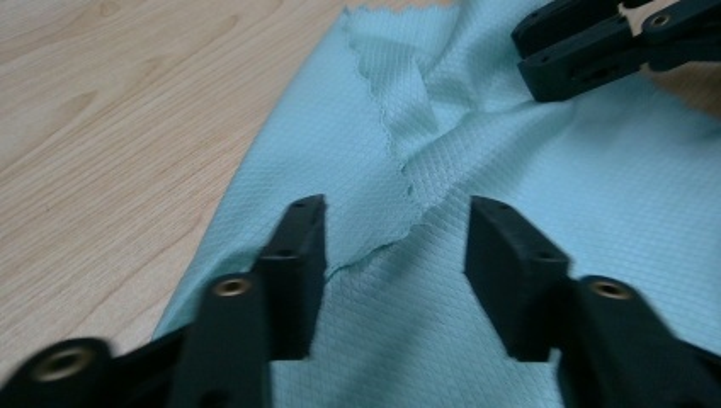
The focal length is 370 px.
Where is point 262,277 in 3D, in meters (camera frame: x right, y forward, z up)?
(-0.019, 0.071, -0.014)

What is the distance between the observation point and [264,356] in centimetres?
5.2

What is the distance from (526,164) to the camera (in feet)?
0.495

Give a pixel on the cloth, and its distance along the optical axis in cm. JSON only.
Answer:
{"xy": [596, 194], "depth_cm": 14.5}

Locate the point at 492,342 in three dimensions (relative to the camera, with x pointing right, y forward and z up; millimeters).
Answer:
(36, 100, -38)

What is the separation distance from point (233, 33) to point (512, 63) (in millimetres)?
145

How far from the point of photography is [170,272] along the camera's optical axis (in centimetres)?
13.0

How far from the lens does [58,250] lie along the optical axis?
0.134m

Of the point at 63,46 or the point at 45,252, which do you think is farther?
the point at 63,46

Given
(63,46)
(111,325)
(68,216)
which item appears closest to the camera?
(111,325)

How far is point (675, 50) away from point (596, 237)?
0.070m

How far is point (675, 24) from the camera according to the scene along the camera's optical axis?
0.121 m

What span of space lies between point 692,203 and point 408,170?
113 mm

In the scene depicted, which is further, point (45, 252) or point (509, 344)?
point (45, 252)

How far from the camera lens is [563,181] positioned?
149 mm

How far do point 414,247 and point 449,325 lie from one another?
2.9 centimetres

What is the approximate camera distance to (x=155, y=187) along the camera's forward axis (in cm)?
14.8

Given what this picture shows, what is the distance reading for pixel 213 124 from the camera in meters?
0.165
